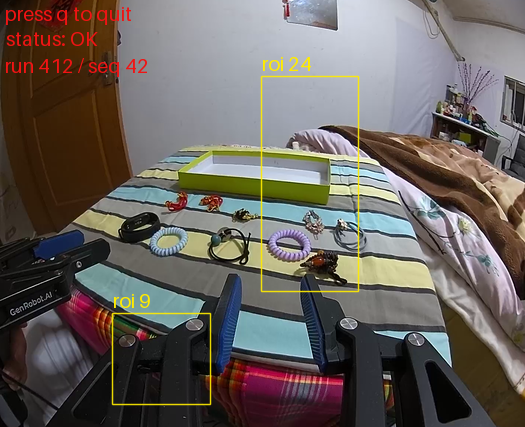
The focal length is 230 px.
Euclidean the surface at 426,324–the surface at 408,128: 2.231m.
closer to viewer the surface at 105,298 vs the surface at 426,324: The surface at 426,324.
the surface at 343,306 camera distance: 0.196m.
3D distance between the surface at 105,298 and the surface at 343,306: 0.250m.
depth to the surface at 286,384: 0.134m.
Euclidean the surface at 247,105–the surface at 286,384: 1.498m.
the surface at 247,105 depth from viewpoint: 1.373m.
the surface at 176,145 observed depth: 1.390m.
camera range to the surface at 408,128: 1.761m.
